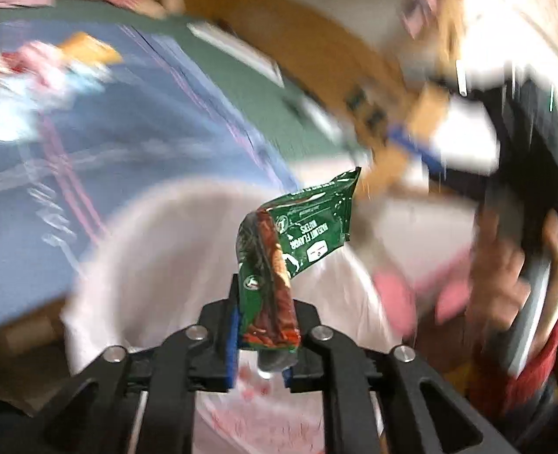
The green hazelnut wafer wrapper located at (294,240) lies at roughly 12.9 cm from the camera.
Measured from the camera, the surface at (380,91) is 119.4 cm away.
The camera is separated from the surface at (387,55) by 115.0 cm.
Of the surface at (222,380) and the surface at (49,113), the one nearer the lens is the surface at (222,380).
